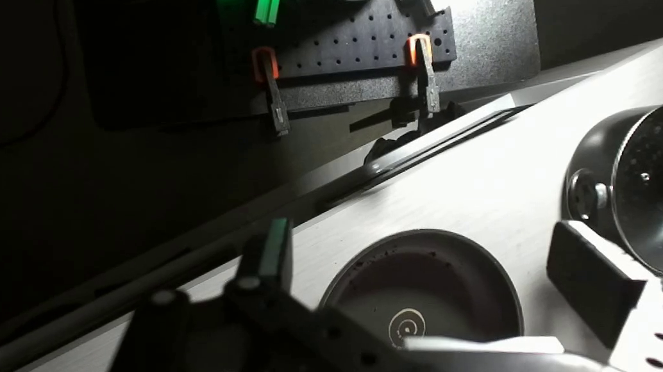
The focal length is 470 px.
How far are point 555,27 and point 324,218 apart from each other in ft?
2.782

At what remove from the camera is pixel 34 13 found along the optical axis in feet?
4.513

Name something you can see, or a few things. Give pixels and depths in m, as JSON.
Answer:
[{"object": "pan", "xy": [464, 299], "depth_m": 0.689}]

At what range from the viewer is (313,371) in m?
0.090

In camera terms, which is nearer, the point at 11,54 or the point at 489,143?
the point at 489,143

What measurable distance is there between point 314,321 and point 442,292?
627 millimetres

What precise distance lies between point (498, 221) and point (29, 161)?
1.337 m

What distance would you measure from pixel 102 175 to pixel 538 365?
5.064ft

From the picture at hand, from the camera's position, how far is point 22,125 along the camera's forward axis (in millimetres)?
1384

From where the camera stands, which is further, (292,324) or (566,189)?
(566,189)

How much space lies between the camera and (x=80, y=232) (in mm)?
1431

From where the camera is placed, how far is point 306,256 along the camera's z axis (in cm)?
65.7

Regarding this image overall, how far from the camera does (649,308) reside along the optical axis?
109 millimetres

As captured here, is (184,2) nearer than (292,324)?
No

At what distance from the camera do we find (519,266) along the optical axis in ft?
2.414

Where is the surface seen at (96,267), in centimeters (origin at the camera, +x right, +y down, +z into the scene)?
(-72.1, 25.0, 144.3)

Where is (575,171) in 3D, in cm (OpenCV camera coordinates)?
(39.0, -2.3, 75.3)

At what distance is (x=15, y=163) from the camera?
4.540 feet
